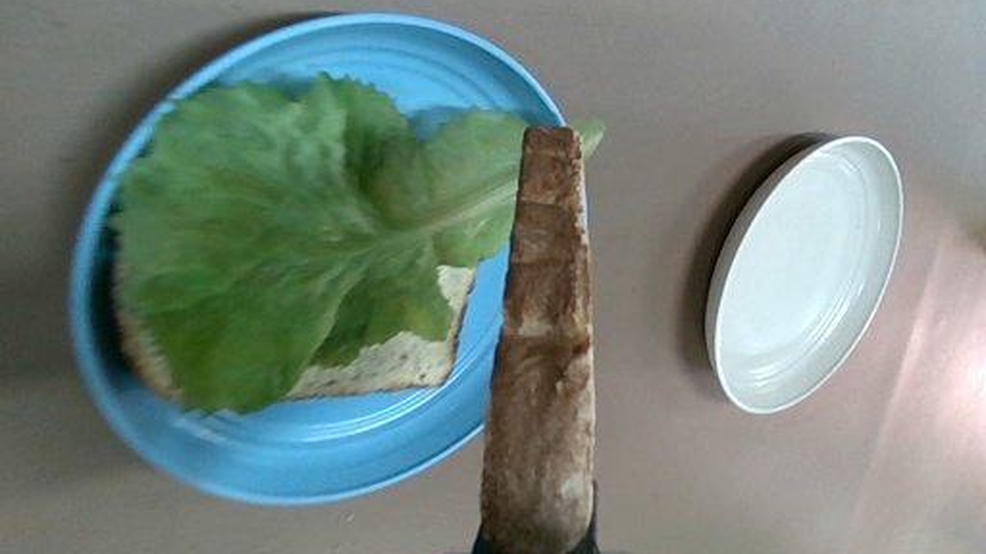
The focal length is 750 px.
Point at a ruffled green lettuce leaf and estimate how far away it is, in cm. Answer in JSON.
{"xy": [287, 226], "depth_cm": 24.9}
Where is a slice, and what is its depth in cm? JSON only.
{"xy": [542, 351], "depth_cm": 13.1}
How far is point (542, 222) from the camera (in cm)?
15.1
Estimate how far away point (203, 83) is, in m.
0.226
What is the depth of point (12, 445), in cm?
25.0
